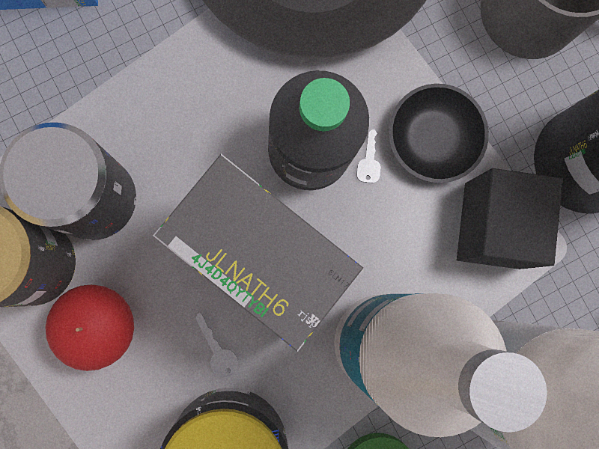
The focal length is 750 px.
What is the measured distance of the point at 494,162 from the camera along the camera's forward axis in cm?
60.5

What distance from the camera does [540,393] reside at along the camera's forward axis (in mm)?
288

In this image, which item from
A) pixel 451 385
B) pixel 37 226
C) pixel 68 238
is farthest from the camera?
pixel 68 238

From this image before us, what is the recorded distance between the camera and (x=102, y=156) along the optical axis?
471 millimetres

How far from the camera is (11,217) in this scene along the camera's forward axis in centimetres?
46.3

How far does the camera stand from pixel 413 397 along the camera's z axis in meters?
0.367

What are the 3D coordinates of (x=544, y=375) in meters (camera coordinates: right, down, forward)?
(0.124, 0.076, 0.378)

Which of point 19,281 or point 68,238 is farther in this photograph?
point 68,238

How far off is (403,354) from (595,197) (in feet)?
0.839

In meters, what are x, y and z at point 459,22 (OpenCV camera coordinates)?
(0.131, -0.166, 0.617)

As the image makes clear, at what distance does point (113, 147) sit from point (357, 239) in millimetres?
206

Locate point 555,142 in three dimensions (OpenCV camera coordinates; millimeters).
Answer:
(193, -62, 565)

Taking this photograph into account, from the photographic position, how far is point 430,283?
1.945ft

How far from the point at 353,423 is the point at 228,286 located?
219 mm

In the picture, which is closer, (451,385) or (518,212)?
(451,385)

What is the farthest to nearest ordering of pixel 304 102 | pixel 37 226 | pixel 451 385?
pixel 37 226
pixel 304 102
pixel 451 385

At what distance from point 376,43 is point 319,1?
0.206ft

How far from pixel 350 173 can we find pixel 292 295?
0.668 feet

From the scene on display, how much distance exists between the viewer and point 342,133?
18.76 inches

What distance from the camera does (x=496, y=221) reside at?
52.5 cm

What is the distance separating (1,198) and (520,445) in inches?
16.43

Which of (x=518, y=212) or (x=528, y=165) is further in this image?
(x=528, y=165)

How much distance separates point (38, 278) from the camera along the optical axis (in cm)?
49.1
